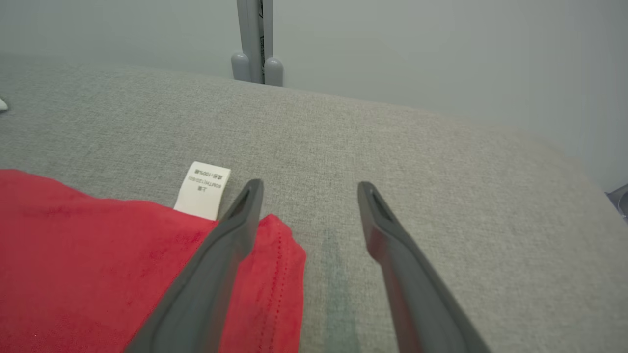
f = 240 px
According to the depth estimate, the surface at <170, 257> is 120 millimetres from the camera.
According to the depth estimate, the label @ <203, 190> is 138 millimetres from the camera.
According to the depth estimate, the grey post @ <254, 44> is 473 millimetres from the camera.
